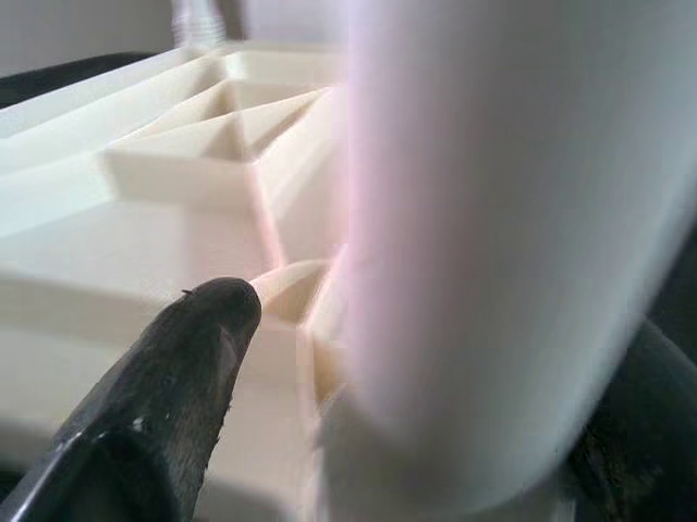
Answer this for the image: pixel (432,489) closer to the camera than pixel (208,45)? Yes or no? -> yes
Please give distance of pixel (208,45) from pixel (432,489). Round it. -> 0.52 meters
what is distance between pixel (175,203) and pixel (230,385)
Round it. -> 0.20 meters
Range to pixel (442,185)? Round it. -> 0.05 meters
